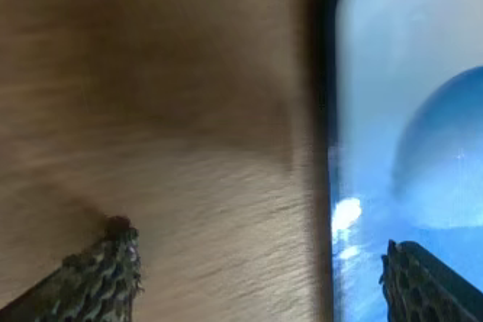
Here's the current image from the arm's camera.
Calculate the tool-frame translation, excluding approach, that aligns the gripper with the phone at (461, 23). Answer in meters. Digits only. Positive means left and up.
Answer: [-0.045, 0.040]
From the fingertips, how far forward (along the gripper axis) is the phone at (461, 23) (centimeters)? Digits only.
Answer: 3.2
